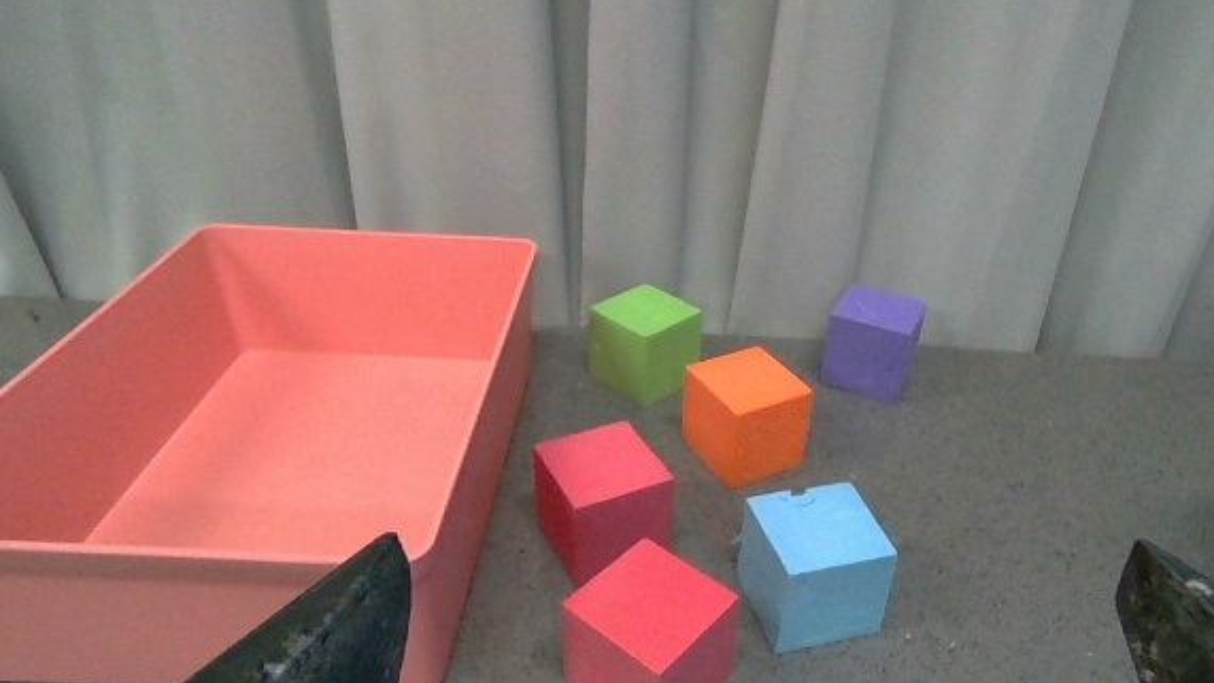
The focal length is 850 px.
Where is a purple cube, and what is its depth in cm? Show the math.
Position in the image: (877, 324)
Opposite edges: (856, 393), (884, 292)
Size in the image = sqrt((884 - 856)^2 + (393 - 292)^2) = 105 px
Actual size: about 8.0 cm
Depth = focal length * actual size / size in the image = 850 * 8.0 / 105 = 64.8 cm
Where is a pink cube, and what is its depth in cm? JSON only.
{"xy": [649, 632], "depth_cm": 37.6}
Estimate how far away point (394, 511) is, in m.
0.515
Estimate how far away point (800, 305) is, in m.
0.712
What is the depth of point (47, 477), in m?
0.450
